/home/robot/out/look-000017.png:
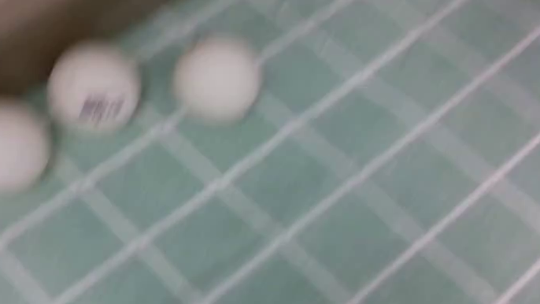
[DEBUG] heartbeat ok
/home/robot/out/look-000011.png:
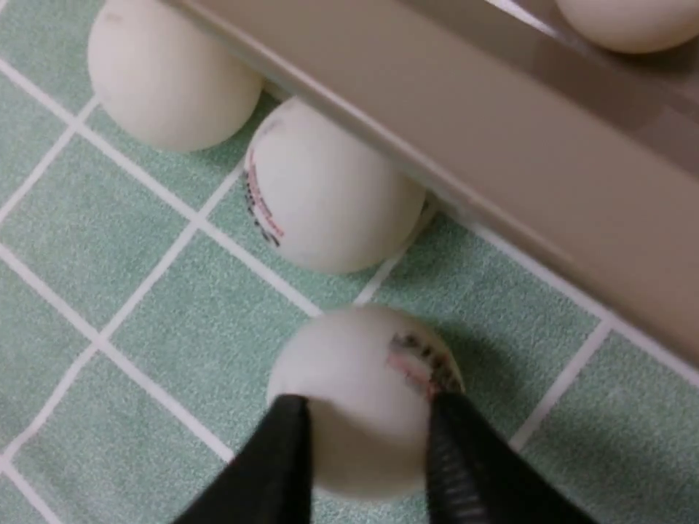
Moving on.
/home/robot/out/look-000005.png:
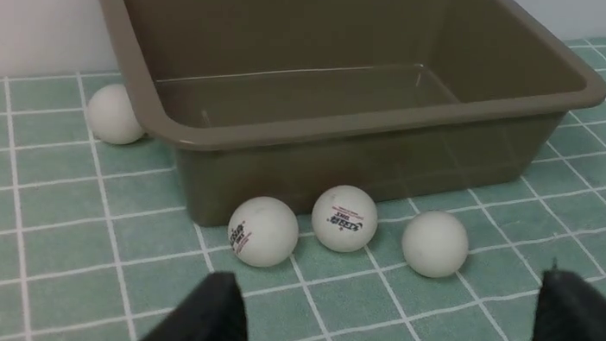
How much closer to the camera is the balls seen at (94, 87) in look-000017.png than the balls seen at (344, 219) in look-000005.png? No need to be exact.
17 cm

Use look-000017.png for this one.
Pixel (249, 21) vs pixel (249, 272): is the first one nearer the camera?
No

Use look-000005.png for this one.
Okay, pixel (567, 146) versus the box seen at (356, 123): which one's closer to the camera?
The box seen at (356, 123)

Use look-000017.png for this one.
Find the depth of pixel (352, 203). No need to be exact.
Roughly 30 cm

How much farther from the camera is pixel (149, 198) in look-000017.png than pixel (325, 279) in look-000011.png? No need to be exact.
13 cm

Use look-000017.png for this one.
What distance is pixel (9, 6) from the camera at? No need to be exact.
Roughly 25 cm

